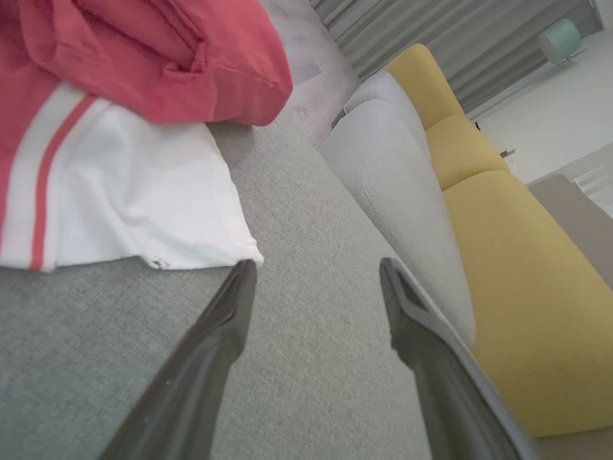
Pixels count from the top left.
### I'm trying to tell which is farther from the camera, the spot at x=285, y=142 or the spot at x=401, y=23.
The spot at x=401, y=23

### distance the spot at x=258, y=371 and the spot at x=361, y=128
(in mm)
Around 951 millimetres

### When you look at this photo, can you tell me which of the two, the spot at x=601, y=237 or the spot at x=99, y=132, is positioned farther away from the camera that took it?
The spot at x=601, y=237

